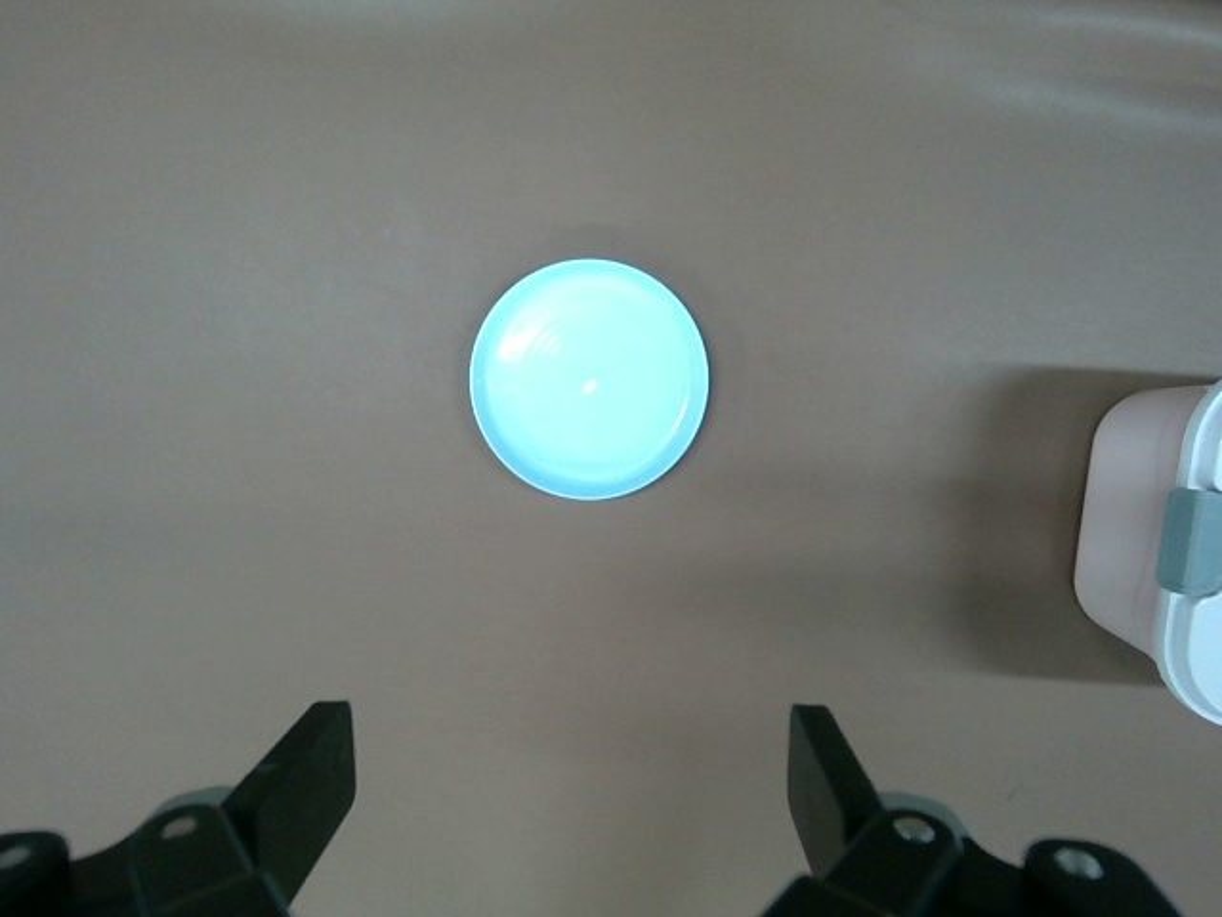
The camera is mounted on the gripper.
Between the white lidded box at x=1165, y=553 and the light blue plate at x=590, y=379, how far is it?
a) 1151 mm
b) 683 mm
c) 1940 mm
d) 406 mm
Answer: d
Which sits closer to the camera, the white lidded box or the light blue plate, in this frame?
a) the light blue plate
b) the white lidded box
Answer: b
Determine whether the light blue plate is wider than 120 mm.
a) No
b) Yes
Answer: b
